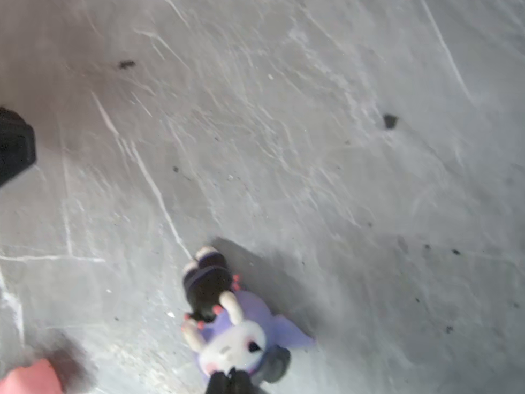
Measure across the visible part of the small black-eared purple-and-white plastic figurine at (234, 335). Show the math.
Physical size: about 4.9 cm
Opposite edges: (184, 288), (280, 377)
Size in pixels = sqrt((280 - 184)^2 + (377 - 288)^2) = 131 px
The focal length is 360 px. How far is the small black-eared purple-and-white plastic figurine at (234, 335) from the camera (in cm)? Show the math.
Depth = focal length * physical size / size in pixels = 360 * 4.9 / 131 = 13.5 cm
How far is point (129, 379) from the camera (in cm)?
17.8
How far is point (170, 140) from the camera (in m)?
0.192
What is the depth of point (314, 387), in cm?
15.8
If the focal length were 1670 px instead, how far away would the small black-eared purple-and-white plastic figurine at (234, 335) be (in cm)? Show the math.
Depth = focal length * physical size / size in pixels = 1670 * 4.9 / 131 = 62.5 cm
